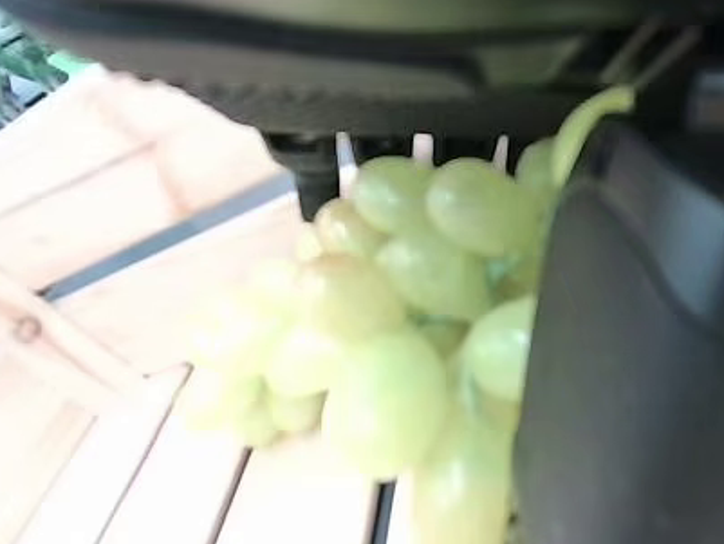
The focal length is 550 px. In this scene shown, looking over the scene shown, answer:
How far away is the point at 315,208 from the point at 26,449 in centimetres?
24.2

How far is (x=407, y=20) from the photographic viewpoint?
0.051 m

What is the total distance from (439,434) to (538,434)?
46mm

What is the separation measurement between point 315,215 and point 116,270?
148 millimetres

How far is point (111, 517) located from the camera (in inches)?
9.04

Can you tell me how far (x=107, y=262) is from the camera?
0.900 feet

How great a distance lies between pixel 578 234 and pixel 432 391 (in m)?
0.064

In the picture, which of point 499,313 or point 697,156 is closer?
point 697,156

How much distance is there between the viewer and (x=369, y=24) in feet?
0.172

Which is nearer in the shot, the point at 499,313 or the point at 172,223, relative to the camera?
the point at 499,313

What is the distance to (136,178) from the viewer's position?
23.7 centimetres

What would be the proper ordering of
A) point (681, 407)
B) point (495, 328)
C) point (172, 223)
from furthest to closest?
point (172, 223) → point (495, 328) → point (681, 407)

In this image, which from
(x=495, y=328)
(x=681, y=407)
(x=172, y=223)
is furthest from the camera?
(x=172, y=223)

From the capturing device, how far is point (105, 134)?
0.227m

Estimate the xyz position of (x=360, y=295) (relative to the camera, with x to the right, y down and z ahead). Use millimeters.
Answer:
(0, 6, 130)

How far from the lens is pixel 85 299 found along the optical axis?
0.936 ft

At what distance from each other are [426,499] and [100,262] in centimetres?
22.3

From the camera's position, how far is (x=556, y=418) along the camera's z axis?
6.6 cm

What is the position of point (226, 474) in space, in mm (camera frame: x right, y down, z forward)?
(-49, 75, 203)

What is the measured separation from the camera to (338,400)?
119 millimetres

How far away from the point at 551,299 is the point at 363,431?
0.061 m

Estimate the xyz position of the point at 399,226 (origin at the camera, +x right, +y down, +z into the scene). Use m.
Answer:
(0.010, -0.011, 0.136)

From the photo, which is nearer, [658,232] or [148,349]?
[658,232]
